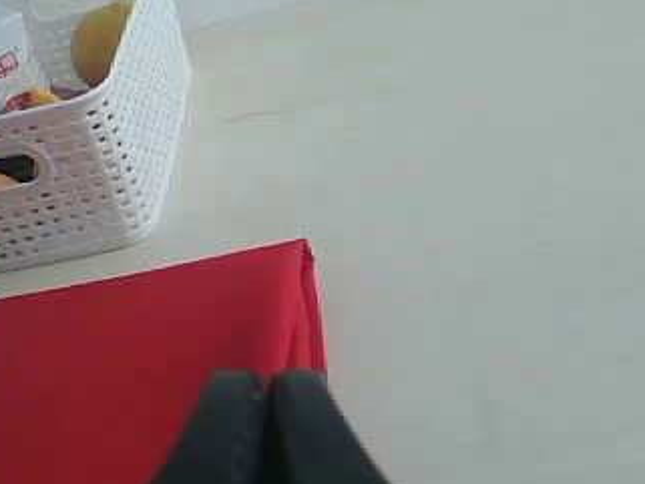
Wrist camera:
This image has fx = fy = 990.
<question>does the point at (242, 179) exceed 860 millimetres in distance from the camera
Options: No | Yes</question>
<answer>No</answer>
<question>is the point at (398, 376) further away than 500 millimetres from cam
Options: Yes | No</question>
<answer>No</answer>
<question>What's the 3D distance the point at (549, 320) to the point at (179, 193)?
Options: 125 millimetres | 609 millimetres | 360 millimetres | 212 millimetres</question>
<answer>212 millimetres</answer>
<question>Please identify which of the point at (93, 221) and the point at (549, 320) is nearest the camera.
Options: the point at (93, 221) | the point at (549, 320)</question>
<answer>the point at (549, 320)</answer>
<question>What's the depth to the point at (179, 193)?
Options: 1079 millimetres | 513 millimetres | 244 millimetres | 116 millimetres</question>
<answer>513 millimetres</answer>
